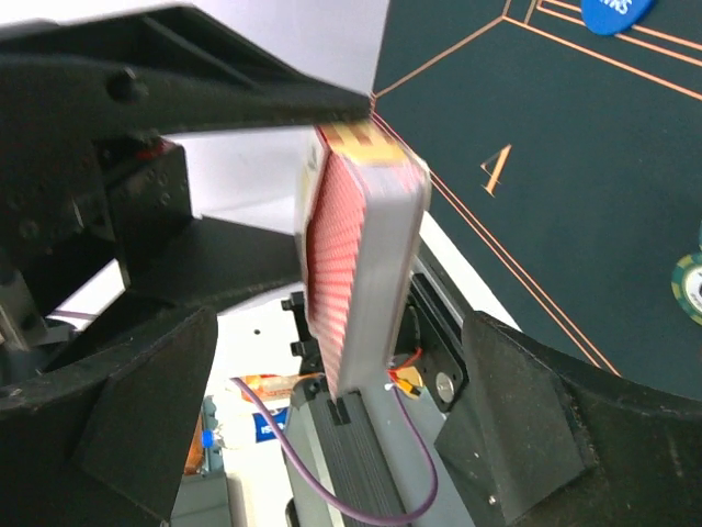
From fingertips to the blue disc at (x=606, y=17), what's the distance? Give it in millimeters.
245

